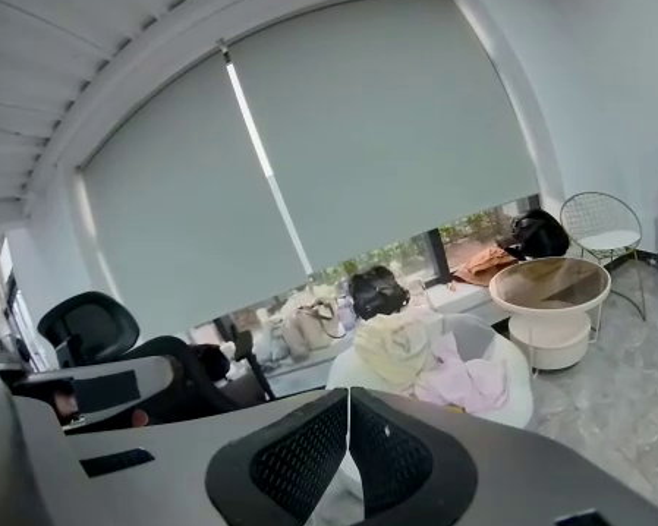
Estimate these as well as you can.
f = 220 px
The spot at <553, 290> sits 1.07 meters from the camera.
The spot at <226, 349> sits 1.38 meters from the camera.
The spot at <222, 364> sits 1.37 meters from the camera.
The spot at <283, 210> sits 1.36 meters from the camera.
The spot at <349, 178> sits 1.28 meters from the camera.
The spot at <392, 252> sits 1.65 meters from the camera.
